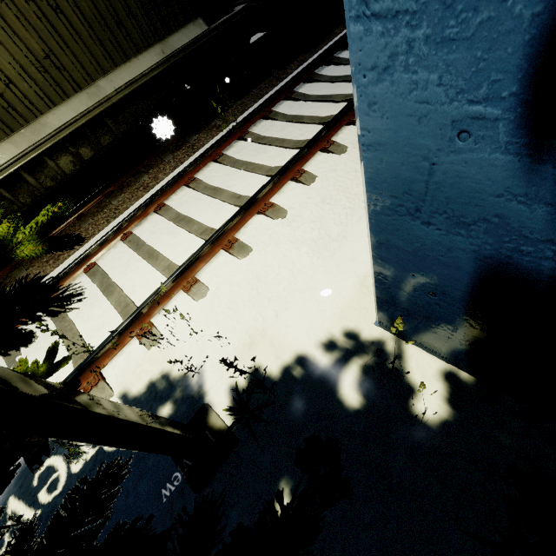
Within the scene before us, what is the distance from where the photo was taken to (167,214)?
4863mm

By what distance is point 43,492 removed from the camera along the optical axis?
2.66 m

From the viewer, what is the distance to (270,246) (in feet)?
11.9

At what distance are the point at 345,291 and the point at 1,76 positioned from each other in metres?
6.38

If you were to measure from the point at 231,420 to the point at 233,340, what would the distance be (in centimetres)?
78

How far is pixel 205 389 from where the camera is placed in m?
2.84

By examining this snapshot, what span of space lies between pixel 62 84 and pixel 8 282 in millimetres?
3868

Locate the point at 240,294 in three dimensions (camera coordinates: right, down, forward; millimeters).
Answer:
(-456, 194, 3355)

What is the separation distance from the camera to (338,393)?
8.07 ft

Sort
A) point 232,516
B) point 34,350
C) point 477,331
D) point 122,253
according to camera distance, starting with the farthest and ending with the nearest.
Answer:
point 122,253, point 34,350, point 232,516, point 477,331

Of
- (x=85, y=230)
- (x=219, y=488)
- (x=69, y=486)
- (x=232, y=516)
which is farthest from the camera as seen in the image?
(x=85, y=230)

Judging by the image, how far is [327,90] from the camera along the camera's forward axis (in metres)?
5.86

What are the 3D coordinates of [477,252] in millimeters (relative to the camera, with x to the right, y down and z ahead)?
(930, -120, 1297)

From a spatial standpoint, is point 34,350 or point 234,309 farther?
point 34,350

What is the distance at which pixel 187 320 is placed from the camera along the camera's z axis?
9.89 ft

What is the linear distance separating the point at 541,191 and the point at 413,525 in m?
2.12

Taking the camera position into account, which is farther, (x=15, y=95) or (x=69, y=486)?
(x=15, y=95)

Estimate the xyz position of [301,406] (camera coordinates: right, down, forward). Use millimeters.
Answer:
(213, 1144, 2482)

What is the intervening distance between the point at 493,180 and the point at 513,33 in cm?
44

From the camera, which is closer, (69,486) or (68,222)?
(69,486)

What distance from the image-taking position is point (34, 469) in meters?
2.79

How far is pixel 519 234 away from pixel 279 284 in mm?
2404

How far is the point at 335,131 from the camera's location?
4566 millimetres
